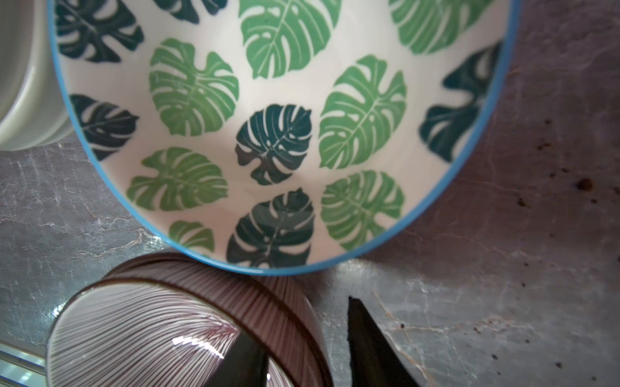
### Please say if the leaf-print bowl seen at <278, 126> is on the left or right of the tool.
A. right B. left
B

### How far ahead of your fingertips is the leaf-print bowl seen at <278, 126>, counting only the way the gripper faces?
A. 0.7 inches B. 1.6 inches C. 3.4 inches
B

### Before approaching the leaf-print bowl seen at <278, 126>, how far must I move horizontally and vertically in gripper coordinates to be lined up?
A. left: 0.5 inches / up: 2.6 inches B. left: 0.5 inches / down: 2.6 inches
A

